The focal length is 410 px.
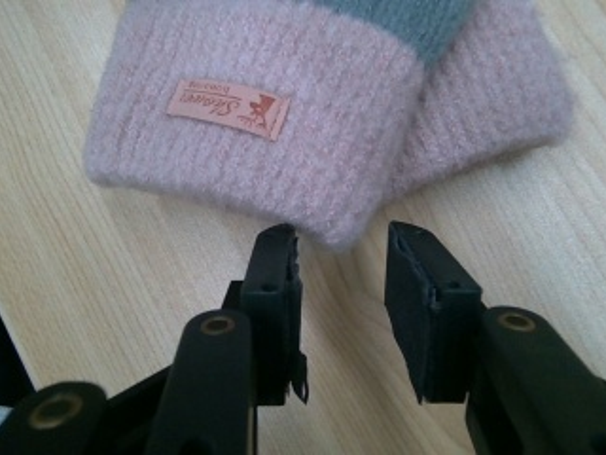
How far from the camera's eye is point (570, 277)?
117 millimetres

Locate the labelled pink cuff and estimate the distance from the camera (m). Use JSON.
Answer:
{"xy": [256, 162], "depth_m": 0.094}

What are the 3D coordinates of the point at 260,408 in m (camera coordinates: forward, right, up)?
(0.125, -0.013, -0.055)

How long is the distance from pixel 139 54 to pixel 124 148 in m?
0.03

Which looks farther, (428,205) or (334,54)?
(428,205)

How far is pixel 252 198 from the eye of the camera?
94 millimetres

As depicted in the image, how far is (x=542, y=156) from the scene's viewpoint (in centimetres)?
11.9

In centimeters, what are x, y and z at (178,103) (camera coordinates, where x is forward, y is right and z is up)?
(10.1, -3.0, 3.0)

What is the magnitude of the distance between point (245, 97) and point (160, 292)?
0.225 ft

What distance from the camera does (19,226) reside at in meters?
0.14

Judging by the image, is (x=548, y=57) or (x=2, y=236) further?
(x=2, y=236)

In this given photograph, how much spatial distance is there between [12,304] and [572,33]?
194 mm

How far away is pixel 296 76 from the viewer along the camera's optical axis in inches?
3.72

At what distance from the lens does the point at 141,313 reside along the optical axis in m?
0.13

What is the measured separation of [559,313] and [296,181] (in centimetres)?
8.6

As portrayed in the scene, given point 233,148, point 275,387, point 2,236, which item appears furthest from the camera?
point 2,236

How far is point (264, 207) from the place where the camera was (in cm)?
9.4

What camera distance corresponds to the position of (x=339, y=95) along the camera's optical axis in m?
0.09
